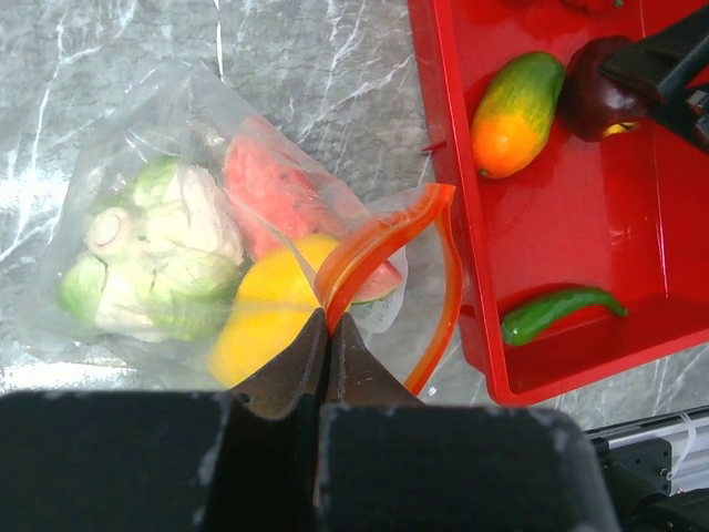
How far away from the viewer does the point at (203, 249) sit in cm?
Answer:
26.1
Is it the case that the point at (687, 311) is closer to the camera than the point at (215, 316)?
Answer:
Nope.
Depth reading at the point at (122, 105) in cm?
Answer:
31.9
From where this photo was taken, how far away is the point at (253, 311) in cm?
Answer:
26.4
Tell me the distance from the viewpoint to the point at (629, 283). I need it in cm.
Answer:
44.5
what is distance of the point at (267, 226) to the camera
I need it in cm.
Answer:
27.8
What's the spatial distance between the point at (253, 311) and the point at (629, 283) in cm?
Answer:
39.2
